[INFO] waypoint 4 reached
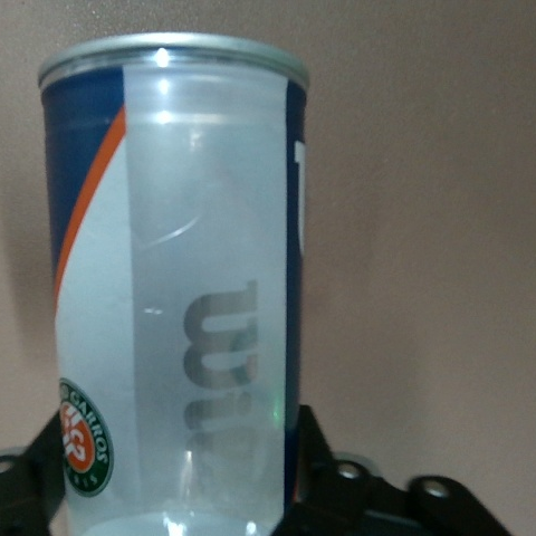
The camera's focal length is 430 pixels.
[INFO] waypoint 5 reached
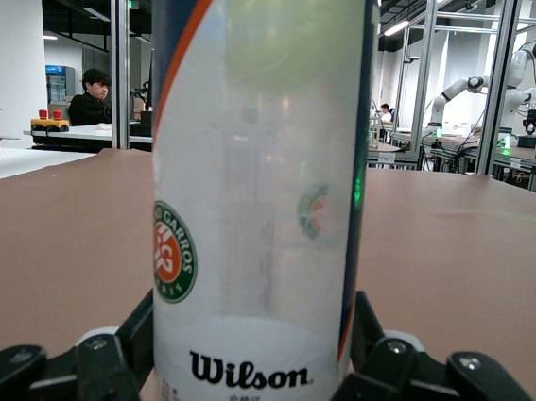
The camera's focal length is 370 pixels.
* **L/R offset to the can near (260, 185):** 0.5 cm right
